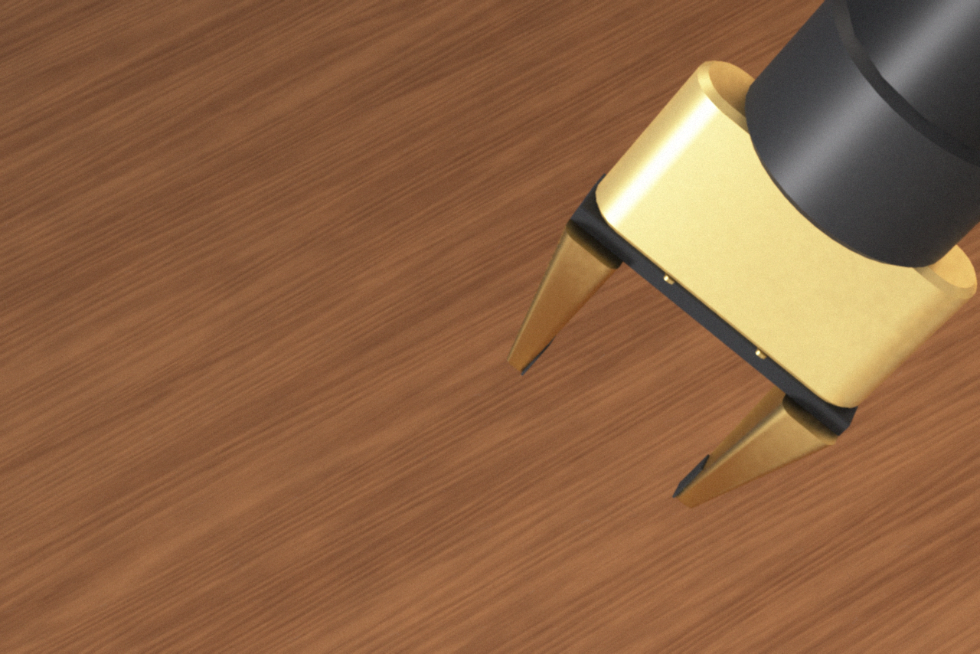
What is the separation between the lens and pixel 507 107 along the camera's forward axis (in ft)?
7.364

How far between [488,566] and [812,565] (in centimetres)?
25.9

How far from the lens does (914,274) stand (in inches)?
24.72

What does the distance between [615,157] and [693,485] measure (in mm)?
1482

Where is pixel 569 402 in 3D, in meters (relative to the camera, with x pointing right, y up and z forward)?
(0.067, -0.064, 1.954)

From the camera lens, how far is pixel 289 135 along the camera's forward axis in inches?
89.69

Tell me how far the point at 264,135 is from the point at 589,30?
0.341m

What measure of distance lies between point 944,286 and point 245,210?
64.05 inches

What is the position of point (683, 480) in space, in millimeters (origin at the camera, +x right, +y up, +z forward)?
(59, -47, 707)

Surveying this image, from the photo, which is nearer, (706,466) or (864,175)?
(864,175)

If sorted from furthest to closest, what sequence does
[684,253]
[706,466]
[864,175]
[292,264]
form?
[292,264]
[706,466]
[684,253]
[864,175]

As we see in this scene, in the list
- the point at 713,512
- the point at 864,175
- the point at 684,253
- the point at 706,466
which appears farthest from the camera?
the point at 713,512

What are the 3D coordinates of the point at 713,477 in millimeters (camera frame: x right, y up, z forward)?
(67, -45, 690)

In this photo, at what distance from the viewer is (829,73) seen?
59.2cm

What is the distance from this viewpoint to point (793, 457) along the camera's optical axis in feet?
2.191

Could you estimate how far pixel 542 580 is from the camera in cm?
182.4

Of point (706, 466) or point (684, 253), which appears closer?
point (684, 253)

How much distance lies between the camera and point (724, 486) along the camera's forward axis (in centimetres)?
69.0

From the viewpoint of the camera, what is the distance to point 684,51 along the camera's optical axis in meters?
2.253

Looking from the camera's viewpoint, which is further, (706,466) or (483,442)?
(483,442)

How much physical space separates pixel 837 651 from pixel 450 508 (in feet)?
1.155

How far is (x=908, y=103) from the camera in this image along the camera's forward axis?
582mm

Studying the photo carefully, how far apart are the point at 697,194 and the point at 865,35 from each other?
75mm
